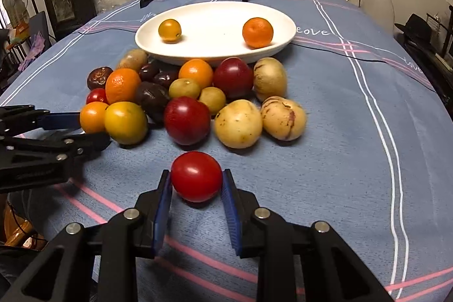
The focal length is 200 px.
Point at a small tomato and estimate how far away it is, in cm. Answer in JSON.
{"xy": [196, 176], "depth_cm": 10.7}
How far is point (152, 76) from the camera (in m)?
0.225
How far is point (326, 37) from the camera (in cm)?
28.0
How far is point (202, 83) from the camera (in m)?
0.195
